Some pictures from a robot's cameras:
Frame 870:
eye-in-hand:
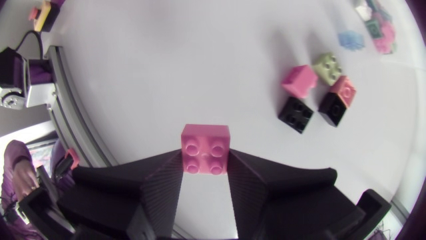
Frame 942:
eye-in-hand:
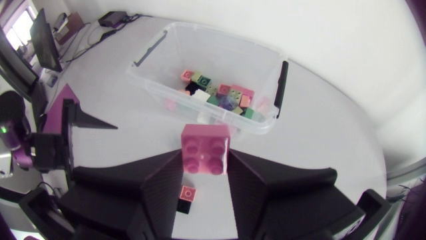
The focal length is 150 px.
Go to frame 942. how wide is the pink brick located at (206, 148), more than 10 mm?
yes
